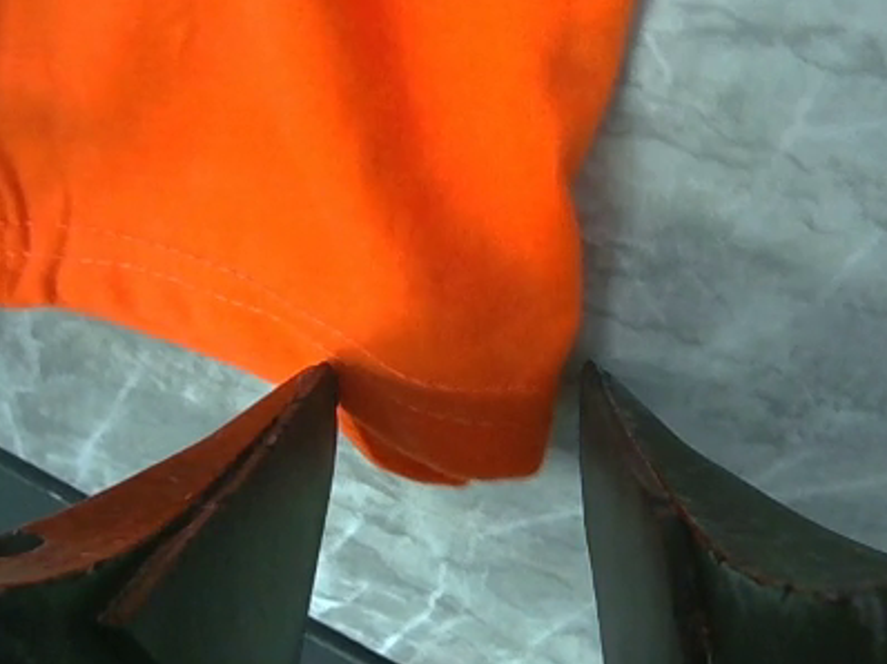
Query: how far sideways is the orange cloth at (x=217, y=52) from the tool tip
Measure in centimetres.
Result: left: 3.9 centimetres
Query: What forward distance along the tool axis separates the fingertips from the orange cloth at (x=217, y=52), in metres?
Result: about 0.038 metres
